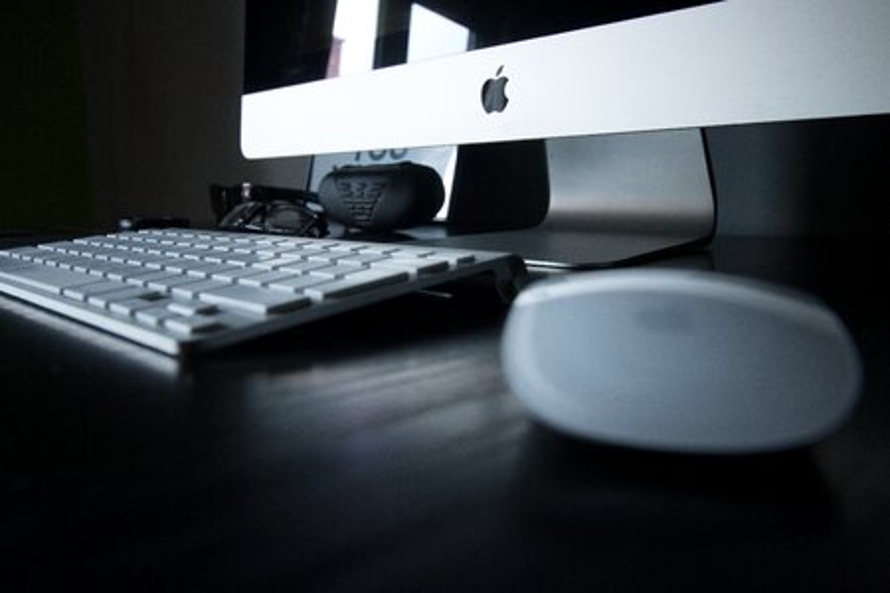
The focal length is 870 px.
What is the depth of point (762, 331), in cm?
25.1
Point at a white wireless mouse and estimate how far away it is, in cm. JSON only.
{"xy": [681, 360], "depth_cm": 25.3}
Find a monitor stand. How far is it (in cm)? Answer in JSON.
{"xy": [582, 200], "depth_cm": 62.9}
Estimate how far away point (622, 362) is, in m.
0.258
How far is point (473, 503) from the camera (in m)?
0.244
